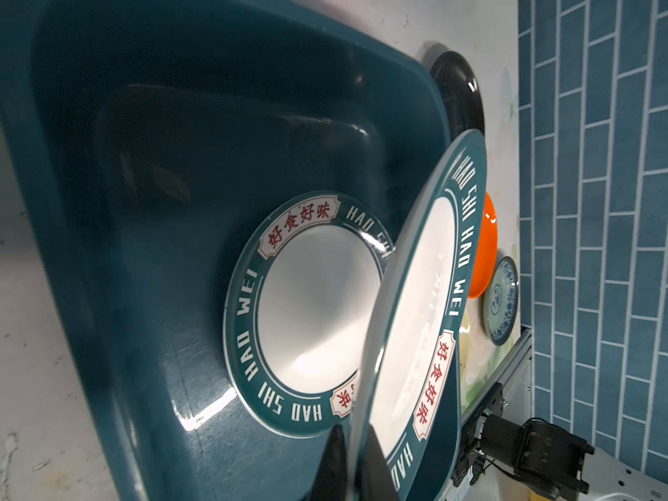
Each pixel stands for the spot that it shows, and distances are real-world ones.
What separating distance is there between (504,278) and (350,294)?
419mm

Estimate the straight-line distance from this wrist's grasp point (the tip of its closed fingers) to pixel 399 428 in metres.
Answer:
0.086

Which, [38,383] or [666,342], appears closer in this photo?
[38,383]

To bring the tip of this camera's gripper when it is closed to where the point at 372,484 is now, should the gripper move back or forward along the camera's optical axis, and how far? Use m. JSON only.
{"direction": "back", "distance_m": 0.028}

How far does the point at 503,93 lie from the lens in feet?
1.619

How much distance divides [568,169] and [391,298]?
680 mm

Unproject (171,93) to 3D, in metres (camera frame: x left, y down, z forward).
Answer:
(0.085, -0.077, 0.161)

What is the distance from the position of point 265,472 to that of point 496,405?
49.1 centimetres

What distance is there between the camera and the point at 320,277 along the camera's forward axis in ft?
0.739

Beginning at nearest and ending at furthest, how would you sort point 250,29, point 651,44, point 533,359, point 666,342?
point 250,29
point 651,44
point 666,342
point 533,359

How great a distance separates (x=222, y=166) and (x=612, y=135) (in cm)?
66.9

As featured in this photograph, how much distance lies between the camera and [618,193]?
1.642 feet

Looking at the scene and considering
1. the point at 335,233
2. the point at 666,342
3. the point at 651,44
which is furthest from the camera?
the point at 666,342

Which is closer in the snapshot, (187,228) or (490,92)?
(187,228)

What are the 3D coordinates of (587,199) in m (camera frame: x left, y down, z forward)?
(-0.504, -0.094, 0.537)

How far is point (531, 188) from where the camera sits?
609 mm

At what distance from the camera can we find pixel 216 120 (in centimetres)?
18.4

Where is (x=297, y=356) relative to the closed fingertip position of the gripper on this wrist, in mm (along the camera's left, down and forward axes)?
(32, 18, 123)

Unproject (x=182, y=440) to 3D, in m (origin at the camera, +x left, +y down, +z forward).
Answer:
(0.094, 0.111, 0.173)

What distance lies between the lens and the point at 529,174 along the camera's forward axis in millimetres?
607

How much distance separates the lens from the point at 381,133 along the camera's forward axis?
0.847 ft

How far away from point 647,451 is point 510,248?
509mm

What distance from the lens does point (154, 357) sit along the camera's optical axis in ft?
0.536

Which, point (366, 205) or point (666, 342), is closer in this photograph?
point (366, 205)

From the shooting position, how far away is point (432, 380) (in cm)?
19.2

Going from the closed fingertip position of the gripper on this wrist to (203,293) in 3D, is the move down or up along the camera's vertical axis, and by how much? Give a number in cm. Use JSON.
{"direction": "up", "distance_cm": 3.2}

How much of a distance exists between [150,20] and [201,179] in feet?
0.251
